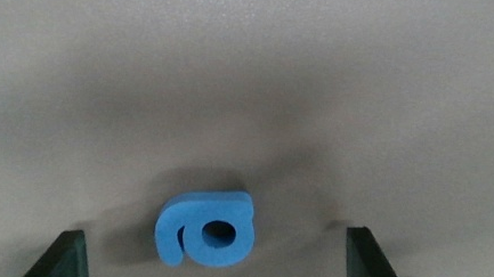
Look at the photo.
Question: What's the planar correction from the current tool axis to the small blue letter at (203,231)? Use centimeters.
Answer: 0.4 cm left, 0.7 cm up.

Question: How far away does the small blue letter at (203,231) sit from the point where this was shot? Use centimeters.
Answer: 15.3 cm.

